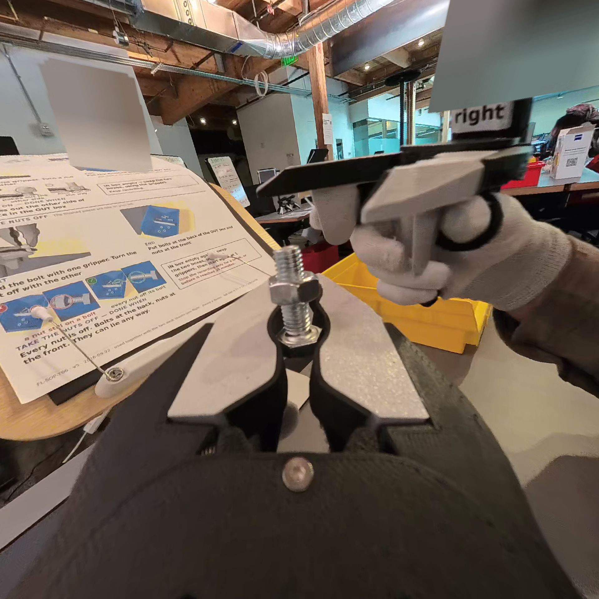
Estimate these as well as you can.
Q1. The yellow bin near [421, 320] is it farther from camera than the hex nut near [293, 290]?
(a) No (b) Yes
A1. b

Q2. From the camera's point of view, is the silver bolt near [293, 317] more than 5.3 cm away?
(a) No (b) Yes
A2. b

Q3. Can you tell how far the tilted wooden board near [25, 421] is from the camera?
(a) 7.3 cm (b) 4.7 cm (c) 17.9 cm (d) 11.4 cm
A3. c

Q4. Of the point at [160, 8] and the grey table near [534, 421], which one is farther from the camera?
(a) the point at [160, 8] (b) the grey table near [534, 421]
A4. a

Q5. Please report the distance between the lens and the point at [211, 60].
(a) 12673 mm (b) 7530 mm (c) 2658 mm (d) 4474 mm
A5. d

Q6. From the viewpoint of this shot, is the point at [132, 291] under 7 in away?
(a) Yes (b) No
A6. b

